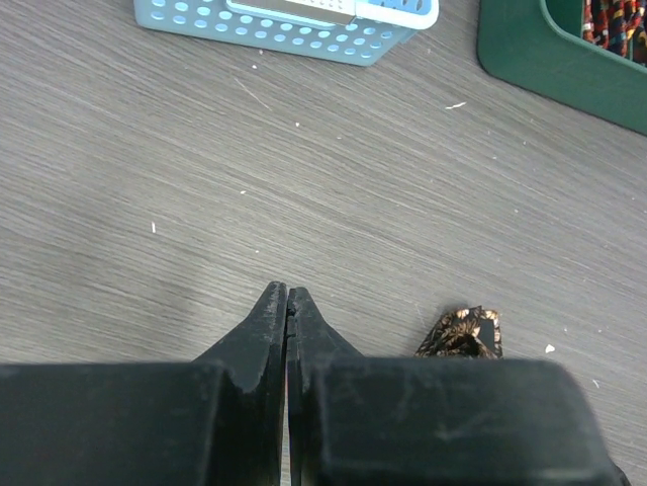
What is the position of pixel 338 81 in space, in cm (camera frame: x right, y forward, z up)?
(1.2, 36.6, 13.4)

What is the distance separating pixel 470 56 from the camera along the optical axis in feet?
1.393

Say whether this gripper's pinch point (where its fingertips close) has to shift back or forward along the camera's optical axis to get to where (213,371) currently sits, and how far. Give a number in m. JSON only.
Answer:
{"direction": "back", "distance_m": 0.110}

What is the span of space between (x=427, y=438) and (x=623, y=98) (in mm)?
507

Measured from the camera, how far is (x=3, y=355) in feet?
0.826

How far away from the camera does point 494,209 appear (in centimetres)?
41.2

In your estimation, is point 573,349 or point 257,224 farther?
point 573,349

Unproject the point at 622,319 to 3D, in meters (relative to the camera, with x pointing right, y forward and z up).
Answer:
(0.298, 0.456, -0.077)

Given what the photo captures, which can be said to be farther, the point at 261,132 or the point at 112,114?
the point at 261,132

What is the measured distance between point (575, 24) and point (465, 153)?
139 mm

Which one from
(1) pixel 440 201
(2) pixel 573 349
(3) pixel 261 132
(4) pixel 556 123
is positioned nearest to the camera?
(3) pixel 261 132

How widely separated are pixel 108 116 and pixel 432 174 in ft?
0.866

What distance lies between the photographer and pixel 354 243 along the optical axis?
1.159ft

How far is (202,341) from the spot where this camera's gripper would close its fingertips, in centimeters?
17.4

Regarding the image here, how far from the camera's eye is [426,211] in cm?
38.3

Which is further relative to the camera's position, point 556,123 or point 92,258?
point 556,123

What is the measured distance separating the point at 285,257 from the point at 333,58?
0.550 feet

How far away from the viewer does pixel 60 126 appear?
28.0cm

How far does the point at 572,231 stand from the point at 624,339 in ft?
0.398

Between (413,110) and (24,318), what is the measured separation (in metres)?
0.340

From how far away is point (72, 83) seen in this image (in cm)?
28.6

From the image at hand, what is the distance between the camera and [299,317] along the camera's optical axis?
112 mm

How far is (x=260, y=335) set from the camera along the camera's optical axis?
0.099 meters

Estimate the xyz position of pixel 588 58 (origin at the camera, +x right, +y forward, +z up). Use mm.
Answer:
(218, 375, 152)

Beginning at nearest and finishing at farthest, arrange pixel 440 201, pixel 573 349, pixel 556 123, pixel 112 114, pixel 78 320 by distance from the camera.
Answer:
pixel 78 320
pixel 112 114
pixel 440 201
pixel 573 349
pixel 556 123

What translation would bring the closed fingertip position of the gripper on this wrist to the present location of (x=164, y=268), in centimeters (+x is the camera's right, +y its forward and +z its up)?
(-9.7, 14.6, 0.1)

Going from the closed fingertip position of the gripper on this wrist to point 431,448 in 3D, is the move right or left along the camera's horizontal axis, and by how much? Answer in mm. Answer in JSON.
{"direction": "right", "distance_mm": 21}
